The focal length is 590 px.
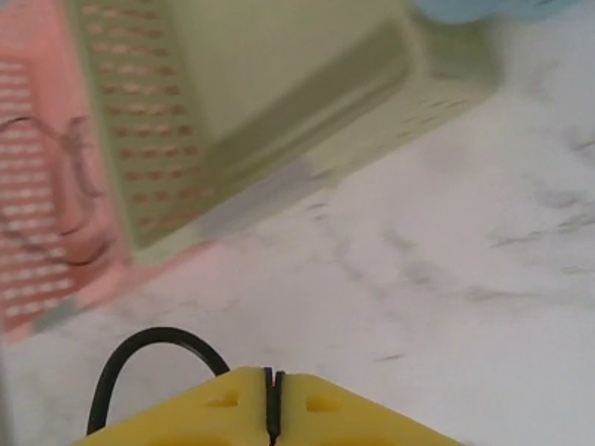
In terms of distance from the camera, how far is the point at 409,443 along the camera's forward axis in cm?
7.1

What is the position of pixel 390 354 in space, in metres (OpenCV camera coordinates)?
(0.049, 0.069, 0.319)

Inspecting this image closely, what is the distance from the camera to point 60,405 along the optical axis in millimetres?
598

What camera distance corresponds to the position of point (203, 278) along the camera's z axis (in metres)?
0.421

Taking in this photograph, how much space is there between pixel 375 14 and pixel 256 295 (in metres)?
0.189

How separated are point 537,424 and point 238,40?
269 millimetres

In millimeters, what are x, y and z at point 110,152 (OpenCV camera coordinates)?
(-111, -42, 341)

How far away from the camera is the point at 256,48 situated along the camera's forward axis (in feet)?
1.176

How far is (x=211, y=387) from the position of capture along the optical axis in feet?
0.278

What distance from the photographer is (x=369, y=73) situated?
30.5 cm

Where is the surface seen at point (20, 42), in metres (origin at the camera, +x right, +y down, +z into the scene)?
(-0.268, -0.175, 0.542)

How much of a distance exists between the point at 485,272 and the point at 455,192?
0.130ft

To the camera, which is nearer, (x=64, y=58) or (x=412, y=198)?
(x=412, y=198)

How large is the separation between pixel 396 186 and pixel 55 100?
1.250 ft

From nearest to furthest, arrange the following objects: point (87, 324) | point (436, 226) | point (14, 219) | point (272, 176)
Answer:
point (272, 176), point (436, 226), point (14, 219), point (87, 324)

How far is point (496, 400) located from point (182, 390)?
0.250m

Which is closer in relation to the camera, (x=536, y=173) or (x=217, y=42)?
(x=536, y=173)

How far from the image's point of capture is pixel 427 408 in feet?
1.008

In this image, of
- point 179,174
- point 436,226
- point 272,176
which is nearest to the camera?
point 272,176

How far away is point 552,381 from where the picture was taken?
0.864ft

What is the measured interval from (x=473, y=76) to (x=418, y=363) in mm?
150

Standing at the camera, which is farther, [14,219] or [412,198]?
[14,219]

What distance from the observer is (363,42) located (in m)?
0.306
